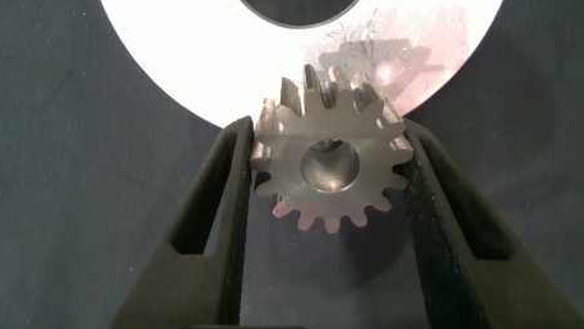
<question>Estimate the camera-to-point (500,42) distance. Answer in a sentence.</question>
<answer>Point (500,42) lies at roughly 15.4 centimeters from the camera.</answer>
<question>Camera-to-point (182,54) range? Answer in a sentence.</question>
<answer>From where the picture was taken, point (182,54) is about 15.2 centimeters away.</answer>
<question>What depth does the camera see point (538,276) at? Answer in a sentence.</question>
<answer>Point (538,276) appears at a camera distance of 7.4 centimeters.</answer>
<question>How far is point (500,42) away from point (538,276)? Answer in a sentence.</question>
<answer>distance from point (500,42) to point (538,276) is roughly 10.9 centimeters</answer>
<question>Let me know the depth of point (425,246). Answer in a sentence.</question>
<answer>In camera coordinates, point (425,246) has a depth of 9.9 centimeters.</answer>
